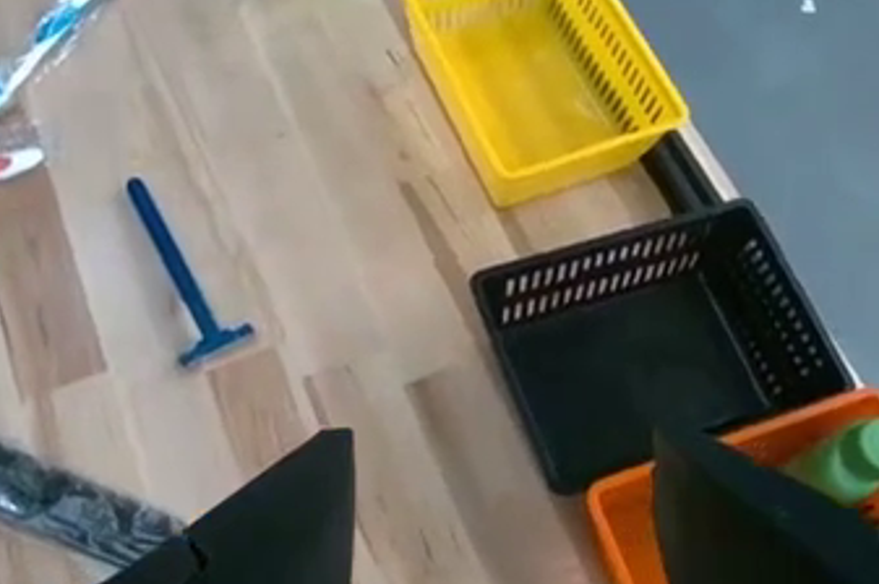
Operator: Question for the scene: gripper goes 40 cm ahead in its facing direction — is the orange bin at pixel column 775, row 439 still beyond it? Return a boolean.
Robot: False
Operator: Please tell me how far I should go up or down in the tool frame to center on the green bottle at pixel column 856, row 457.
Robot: 11.6 cm down
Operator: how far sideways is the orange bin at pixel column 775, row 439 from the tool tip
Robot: 14.4 cm right
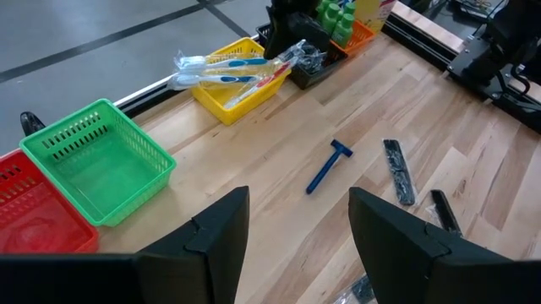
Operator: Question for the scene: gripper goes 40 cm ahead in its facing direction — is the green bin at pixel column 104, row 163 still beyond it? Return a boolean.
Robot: False
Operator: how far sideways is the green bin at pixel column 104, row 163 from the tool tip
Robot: 24.8 cm left
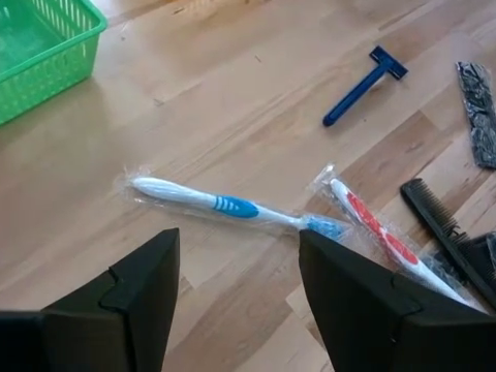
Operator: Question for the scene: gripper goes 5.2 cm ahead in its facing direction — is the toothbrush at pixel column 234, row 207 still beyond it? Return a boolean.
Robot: True
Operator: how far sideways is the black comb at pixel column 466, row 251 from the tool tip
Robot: 20.1 cm right
